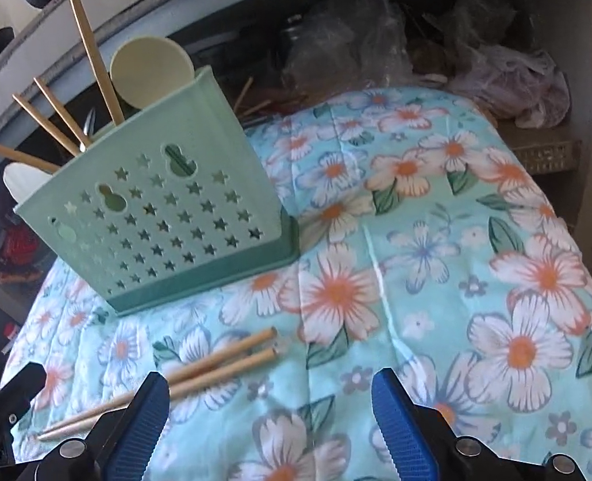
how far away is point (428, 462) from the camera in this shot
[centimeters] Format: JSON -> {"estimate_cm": 6.6}
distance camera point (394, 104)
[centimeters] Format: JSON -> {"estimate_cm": 36.4}
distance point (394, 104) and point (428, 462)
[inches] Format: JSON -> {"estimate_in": 14.5}
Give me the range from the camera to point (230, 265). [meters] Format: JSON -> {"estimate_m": 0.251}
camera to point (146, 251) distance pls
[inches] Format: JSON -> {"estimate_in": 9.6}
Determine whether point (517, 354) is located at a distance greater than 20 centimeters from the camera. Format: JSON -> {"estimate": false}
